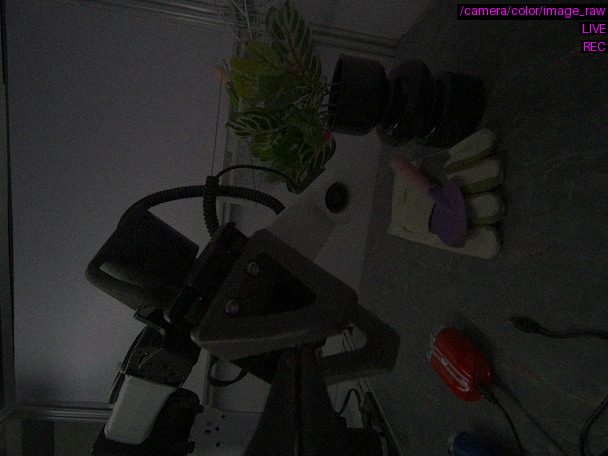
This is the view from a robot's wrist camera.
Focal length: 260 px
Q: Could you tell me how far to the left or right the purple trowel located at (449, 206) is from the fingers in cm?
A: 20.3 to the right
